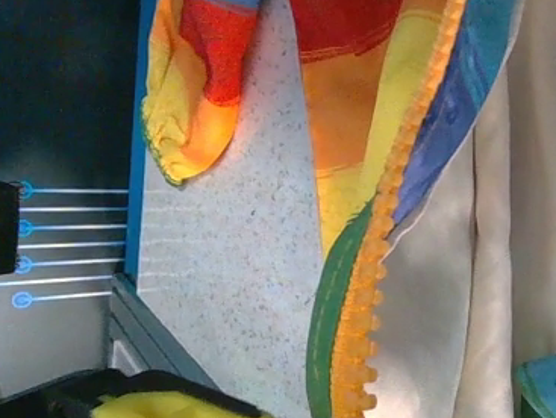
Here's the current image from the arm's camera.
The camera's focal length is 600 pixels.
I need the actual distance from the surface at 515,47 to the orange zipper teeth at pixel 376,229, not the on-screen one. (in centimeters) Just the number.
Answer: 15.5
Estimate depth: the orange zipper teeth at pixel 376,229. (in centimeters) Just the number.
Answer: 7.9
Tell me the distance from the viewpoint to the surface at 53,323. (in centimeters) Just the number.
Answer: 62.9
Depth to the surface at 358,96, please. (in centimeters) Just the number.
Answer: 25.9
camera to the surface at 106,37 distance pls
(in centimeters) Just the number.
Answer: 59.0
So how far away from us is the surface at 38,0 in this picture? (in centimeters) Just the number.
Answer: 55.6
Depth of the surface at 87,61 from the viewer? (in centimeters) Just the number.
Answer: 58.7
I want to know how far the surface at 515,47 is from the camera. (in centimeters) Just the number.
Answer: 20.4
